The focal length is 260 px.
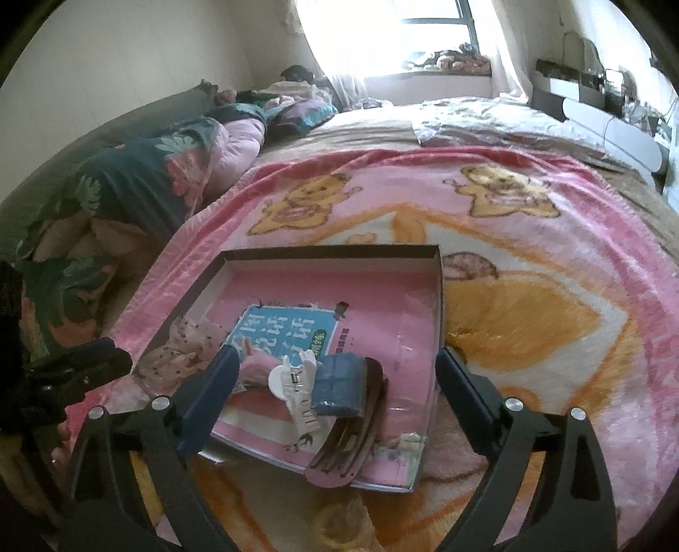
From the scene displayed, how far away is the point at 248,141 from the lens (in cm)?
79.6

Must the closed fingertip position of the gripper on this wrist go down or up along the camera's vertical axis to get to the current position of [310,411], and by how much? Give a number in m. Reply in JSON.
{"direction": "down", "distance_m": 0.057}

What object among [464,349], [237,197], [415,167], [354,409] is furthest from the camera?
[237,197]

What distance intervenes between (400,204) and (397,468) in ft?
1.188

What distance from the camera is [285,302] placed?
0.974 feet

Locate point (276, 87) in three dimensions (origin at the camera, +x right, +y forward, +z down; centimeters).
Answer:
(-53.4, 180.4, -170.0)

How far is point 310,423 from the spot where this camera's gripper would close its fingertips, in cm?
8.9

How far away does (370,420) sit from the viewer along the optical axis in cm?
15.9

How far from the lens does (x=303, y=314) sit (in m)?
0.274

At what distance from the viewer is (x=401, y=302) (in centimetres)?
25.6

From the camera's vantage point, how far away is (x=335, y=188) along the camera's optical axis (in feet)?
1.653

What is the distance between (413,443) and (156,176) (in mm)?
632

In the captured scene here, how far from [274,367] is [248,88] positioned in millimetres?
2905

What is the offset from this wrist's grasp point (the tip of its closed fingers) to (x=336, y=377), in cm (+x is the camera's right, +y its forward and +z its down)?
(-0.1, 3.4, 2.8)

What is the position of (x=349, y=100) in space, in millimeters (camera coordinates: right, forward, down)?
(128, 2101, -1731)

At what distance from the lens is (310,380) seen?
0.177 m

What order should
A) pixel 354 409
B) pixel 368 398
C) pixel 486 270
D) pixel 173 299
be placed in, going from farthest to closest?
pixel 173 299
pixel 486 270
pixel 368 398
pixel 354 409

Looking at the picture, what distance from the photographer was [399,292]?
0.265 meters

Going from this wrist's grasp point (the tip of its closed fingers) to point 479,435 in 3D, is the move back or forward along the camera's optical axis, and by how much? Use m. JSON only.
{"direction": "back", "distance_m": 0.063}

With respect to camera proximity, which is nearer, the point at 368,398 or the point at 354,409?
the point at 354,409

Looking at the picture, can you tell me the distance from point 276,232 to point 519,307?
373mm

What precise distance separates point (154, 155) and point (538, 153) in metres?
0.912

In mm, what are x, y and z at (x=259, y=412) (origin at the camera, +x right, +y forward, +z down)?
(-68, 200, 117)

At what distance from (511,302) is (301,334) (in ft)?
0.704

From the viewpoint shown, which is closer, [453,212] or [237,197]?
[453,212]

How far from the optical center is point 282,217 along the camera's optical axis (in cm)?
46.5

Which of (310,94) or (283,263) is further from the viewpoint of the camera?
(310,94)
